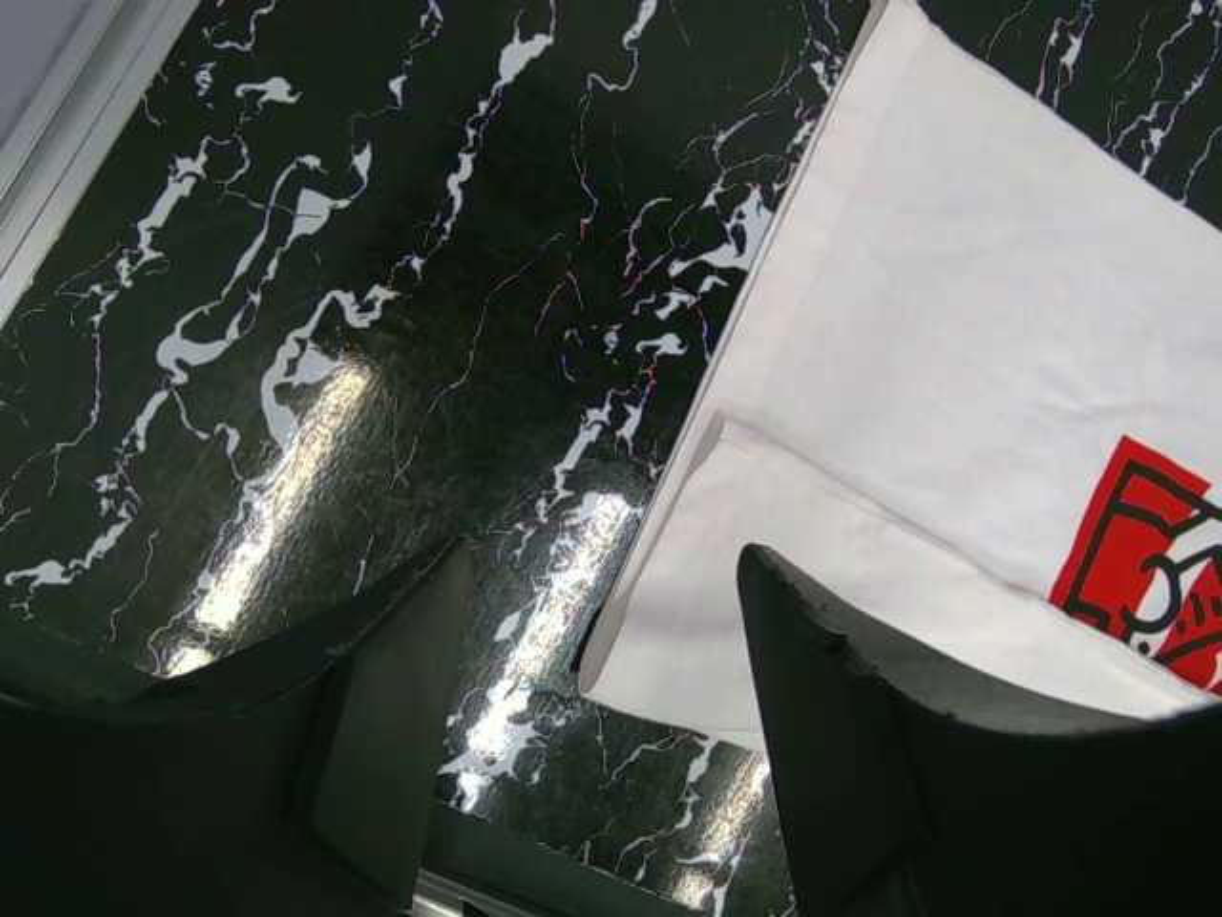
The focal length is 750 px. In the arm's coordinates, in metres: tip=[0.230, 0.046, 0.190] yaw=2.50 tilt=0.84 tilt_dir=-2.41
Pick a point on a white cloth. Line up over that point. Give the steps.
White cloth: pixel (978, 306)
Going straight down, the gripper lands at: (520, 489)
Offset right in the image ≈ 0.224 m
Offset up in the image ≈ 0.088 m
Image right, in the arm's axes = (cos(yaw), sin(yaw)) = (cos(2.50), sin(2.50)) = (-0.801, 0.598)
Image up, in the arm's axes = (-sin(yaw), cos(yaw)) = (-0.598, -0.801)
Move = offset right * image right + offset up * image up = 0.224 * (-0.801, 0.598) + 0.088 * (-0.598, -0.801) = (-0.232, 0.063) m
Goal = tip + move = (0.230, 0.046) + (-0.232, 0.063) = (-0.002, 0.109) m
Distance to move = sqrt((-0.232)^2 + 0.063^2) = 0.240 m
Already lined up (within 0.02 m)? 0.240 >= 0.02, so no
